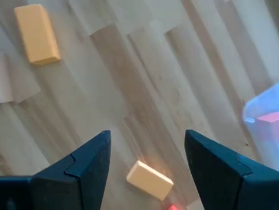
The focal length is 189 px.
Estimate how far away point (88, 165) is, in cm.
6.7
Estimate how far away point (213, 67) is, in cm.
27.7
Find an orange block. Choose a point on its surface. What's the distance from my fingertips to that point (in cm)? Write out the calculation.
Where the fingertips would meet: at (150, 138), depth ≈ 10.9 cm
Orange block: at (150, 179), depth ≈ 26.3 cm
Ahead = object depth − fingertip depth = 26.3 − 10.9 = 15.4 cm
Right of the fingertips ≈ 1.5 cm
Down from the fingertips ≈ 8.4 cm
Distance = √(ahead² + right² + down²) = √(15.4² + 1.5² + 8.4²) = 17.6 cm
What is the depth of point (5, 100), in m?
0.225
